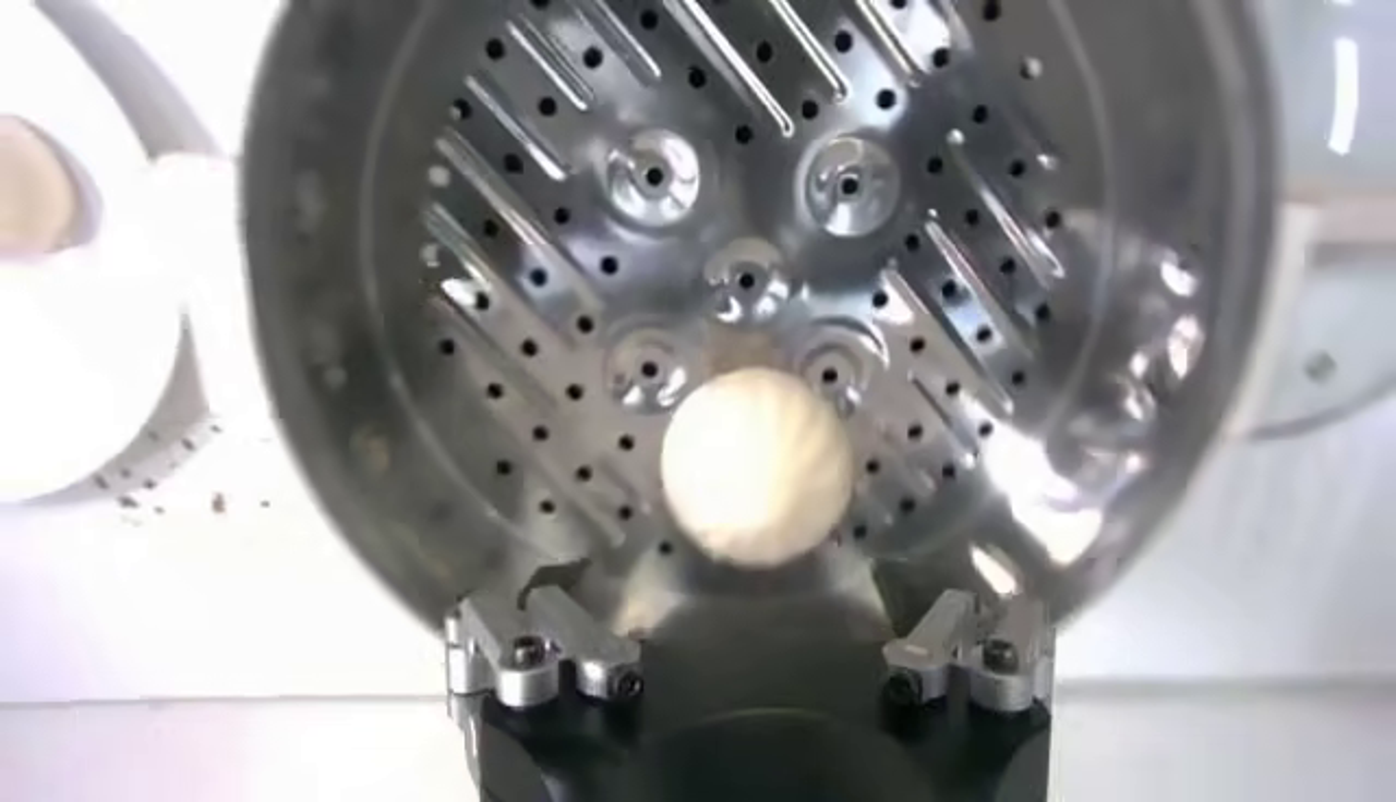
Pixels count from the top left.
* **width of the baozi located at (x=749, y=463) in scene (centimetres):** 7.6
